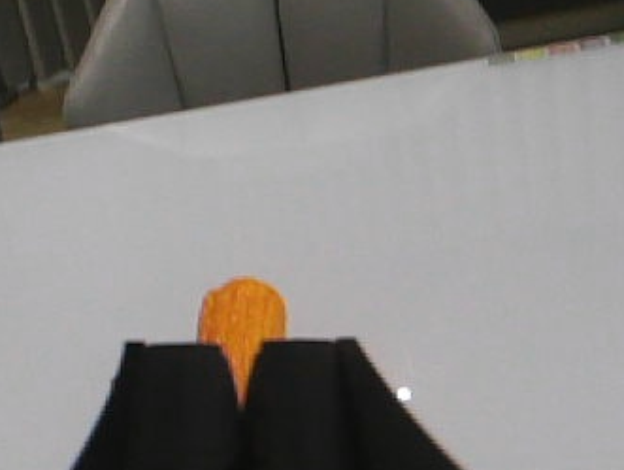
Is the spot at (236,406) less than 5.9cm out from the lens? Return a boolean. False
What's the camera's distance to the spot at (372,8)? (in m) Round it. Somewhere near 1.04m.
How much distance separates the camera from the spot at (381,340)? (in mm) Depth: 499mm.
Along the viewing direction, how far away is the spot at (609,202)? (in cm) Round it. It's about 59cm away.
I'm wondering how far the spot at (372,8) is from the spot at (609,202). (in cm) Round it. That's roughly 51cm.
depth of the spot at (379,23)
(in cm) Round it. It's 104cm away.
